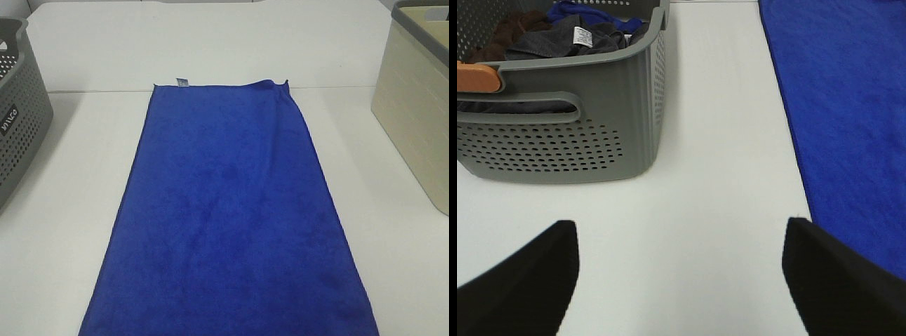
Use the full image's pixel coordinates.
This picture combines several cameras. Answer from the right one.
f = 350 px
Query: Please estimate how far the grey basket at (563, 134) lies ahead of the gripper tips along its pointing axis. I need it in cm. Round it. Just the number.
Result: 21
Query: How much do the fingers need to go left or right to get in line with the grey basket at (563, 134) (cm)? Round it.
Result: left 11
